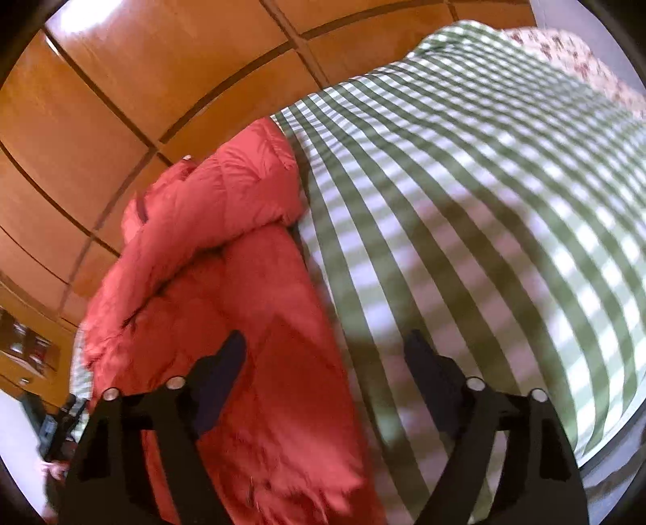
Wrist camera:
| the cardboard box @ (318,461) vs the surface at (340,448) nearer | not in view |
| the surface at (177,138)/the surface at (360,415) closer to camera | the surface at (360,415) |
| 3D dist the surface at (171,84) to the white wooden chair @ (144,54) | no white wooden chair visible |
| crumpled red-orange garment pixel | (225,258) |
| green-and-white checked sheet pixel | (464,209) |
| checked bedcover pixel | (485,242) |
